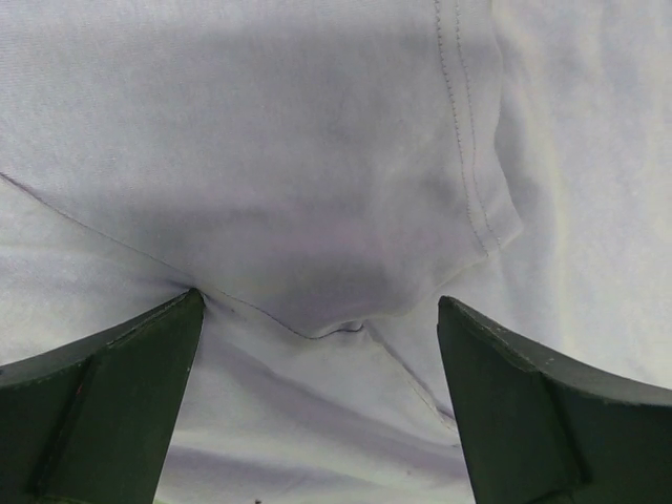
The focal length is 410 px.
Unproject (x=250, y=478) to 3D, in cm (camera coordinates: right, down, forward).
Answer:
(-4.0, 10.6, 19.4)

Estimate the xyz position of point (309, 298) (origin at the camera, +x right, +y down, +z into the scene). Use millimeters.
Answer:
(-10, 17, 163)

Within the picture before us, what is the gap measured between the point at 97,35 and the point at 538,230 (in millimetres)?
181

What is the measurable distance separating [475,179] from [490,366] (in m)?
0.092

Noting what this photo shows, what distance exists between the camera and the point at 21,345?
141 millimetres

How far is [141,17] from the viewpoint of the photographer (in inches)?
4.54

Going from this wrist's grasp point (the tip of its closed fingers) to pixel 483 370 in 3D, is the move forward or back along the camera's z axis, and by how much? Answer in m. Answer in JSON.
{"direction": "back", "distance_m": 0.046}

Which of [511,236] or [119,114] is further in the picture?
[511,236]

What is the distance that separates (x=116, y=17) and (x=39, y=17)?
0.74 inches

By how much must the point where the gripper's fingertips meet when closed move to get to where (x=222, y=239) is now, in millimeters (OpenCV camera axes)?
(-34, -23, -3)

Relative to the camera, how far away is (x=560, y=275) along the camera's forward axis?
0.199 meters

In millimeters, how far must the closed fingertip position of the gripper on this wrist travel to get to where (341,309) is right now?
21

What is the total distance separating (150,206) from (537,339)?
0.190 meters

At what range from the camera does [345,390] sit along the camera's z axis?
183 millimetres

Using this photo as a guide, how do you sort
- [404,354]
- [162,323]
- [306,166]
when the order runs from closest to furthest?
[162,323]
[306,166]
[404,354]

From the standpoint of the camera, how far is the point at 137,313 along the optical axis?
14.8cm

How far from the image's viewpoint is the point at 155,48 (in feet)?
0.391

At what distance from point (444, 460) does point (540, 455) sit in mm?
168

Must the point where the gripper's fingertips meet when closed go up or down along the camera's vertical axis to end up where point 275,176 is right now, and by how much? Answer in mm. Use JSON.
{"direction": "up", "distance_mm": 45}

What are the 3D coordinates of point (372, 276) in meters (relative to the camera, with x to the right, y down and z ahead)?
(0.015, 0.009, 0.168)

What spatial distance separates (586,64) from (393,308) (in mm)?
124

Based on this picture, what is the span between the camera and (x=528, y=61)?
0.504 feet

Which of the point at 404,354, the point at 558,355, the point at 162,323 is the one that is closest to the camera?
the point at 558,355

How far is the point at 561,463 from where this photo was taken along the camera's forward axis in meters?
0.067

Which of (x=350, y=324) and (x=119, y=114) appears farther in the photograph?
(x=350, y=324)

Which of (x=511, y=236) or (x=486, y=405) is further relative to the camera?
(x=511, y=236)

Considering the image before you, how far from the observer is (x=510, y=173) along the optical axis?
0.170 metres
